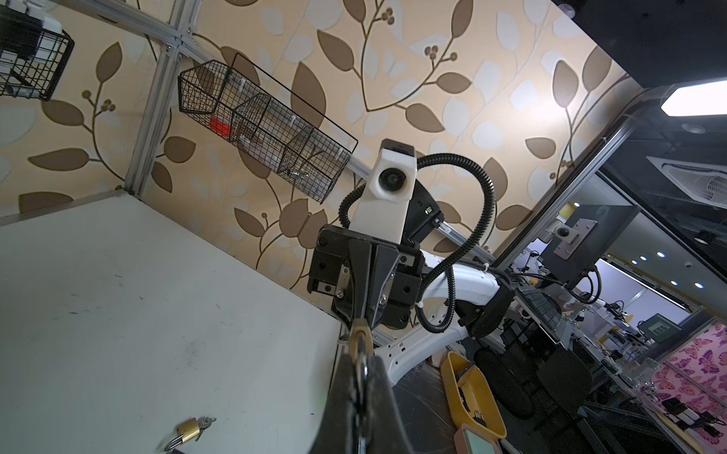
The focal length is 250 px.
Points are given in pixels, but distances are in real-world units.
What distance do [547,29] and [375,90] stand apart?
413mm

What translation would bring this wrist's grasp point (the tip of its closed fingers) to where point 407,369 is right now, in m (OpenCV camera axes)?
(0.090, 0.219, 0.414)

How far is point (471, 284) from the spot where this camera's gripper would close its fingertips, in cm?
40.0

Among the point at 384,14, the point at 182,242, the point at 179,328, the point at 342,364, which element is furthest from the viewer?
the point at 182,242

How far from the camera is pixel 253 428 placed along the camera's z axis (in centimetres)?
45.0

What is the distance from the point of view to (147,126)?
0.68 meters

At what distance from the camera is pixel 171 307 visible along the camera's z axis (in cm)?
53.0

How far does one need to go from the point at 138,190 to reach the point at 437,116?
87.5 centimetres

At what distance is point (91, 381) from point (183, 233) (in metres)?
0.39

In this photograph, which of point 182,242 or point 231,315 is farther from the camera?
point 182,242

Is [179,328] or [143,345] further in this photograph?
[179,328]

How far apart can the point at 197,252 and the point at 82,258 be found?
21.2cm

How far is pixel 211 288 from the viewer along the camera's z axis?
618 millimetres

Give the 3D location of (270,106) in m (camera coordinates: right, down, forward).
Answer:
(-0.234, -0.286, 0.642)

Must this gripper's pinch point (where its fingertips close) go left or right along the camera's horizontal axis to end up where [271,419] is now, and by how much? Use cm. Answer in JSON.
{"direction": "left", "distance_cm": 17.1}

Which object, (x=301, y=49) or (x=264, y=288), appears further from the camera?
(x=264, y=288)

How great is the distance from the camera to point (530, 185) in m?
0.70

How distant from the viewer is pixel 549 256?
29.89 inches

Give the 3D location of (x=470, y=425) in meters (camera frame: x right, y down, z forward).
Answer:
(0.293, 0.505, 0.687)

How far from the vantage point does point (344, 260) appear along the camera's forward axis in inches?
8.96

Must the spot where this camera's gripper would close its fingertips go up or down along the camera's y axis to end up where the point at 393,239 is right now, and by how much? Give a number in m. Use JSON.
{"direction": "up", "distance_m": 0.040}

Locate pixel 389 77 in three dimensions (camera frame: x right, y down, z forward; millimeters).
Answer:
(67, -350, 634)

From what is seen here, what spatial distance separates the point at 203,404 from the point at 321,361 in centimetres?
26.9

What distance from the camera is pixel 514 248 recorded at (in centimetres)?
71.9

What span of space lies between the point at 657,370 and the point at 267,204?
10.842ft

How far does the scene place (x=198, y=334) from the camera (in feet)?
1.71

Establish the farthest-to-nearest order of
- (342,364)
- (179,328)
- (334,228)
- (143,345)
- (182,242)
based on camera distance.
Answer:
1. (182,242)
2. (179,328)
3. (143,345)
4. (334,228)
5. (342,364)
